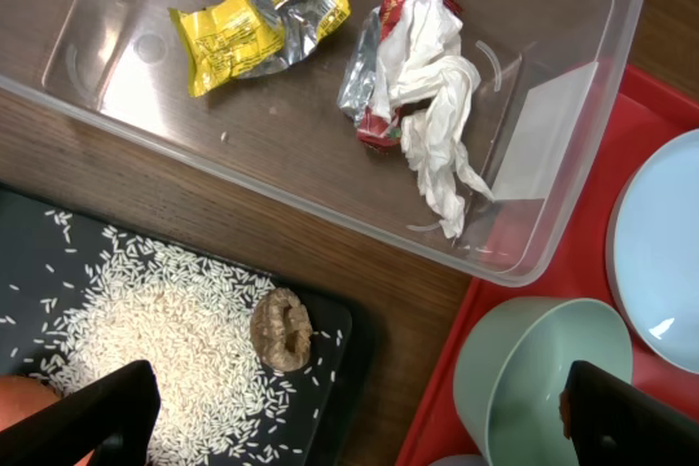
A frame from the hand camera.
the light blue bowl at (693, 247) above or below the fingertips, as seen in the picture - Above
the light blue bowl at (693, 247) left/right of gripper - Right
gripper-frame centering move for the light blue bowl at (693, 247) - Right by 25.8 cm, down by 8.0 cm
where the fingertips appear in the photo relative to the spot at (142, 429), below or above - Above
